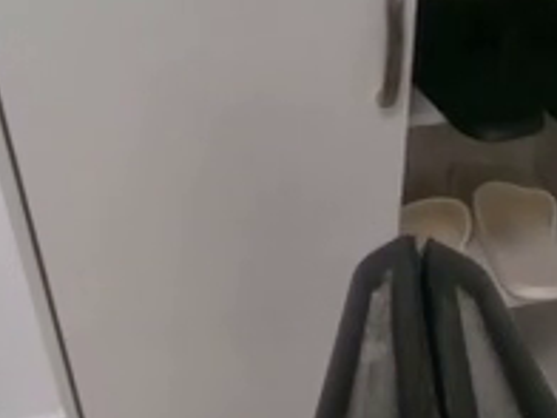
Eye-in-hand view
Prompt: Tell me how far into the scene pixel (x=66, y=243) sits, measured from the camera. Report lengths in cm. Reply in plain English.
Response: The depth at pixel (x=66, y=243) is 62.3 cm.

Prompt: Pixel (x=206, y=126) closer than 130 cm to the lens? (yes/no)
Response: Yes

Prompt: the depth at pixel (x=296, y=410) (cm)? Reply in plain English.
Response: Pixel (x=296, y=410) sits 78.4 cm from the camera.

Prompt: Could you tell me how far apart pixel (x=132, y=123) and pixel (x=206, y=126) really are (cm)? Reply in plain English.
Response: As the crow flies, pixel (x=132, y=123) to pixel (x=206, y=126) is 4.6 cm.

